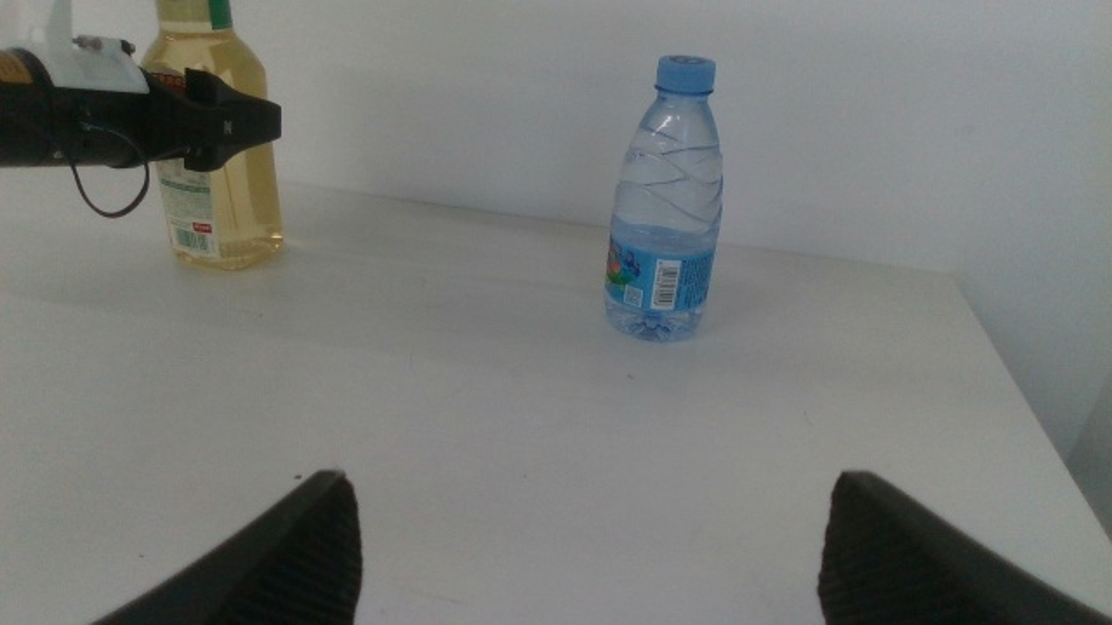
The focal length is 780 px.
Measured across, the bottle at pixel (666, 217) comes to 0.062m.
Taking its longest dimension, the bottle at pixel (666, 217) measures about 0.169m.
